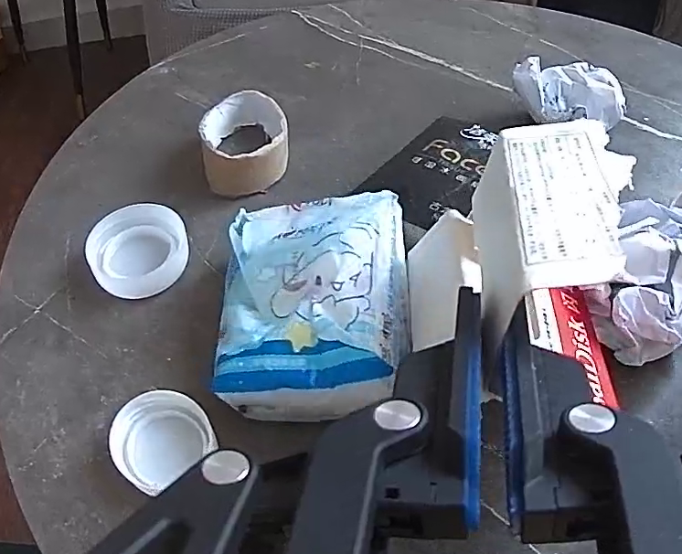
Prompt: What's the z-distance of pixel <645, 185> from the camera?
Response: about 235 millimeters

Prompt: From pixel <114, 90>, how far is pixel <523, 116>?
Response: about 1319 millimeters

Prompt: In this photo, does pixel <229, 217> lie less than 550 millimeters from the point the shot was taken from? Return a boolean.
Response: true

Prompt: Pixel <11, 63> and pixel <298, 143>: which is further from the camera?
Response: pixel <11, 63>

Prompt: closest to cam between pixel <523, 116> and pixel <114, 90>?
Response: pixel <523, 116>

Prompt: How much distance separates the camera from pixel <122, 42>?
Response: about 1528 millimeters

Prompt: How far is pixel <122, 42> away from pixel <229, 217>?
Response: about 1593 millimeters

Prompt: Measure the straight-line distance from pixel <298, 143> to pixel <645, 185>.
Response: about 168 millimeters

